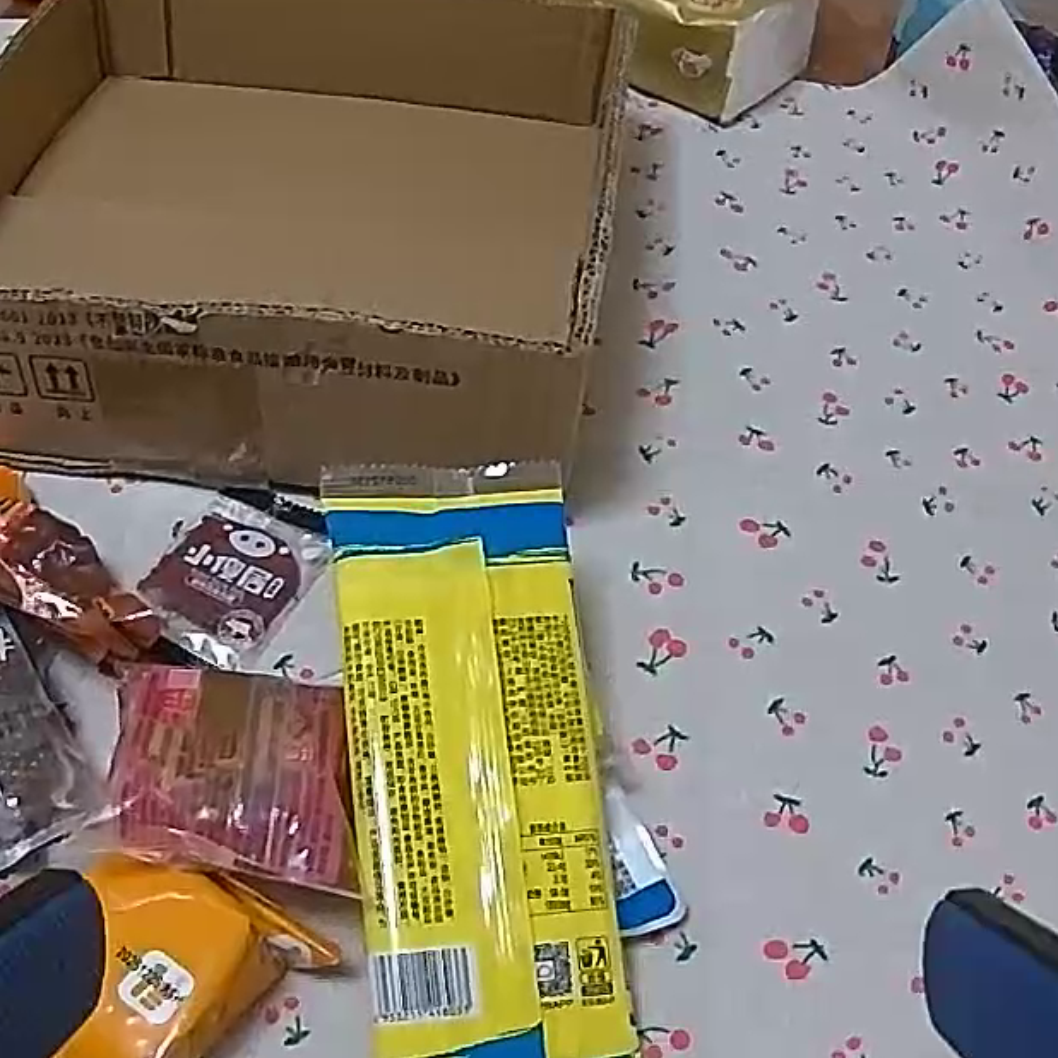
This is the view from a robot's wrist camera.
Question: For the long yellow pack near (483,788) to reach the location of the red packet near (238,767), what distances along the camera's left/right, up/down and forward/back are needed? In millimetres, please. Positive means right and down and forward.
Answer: (-62, -5, -6)

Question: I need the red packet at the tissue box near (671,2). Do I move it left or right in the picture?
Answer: right

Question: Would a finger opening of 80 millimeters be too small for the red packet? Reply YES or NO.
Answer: NO

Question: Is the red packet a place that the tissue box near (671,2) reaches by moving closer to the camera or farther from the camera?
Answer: closer

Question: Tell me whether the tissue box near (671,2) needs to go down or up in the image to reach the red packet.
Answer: down

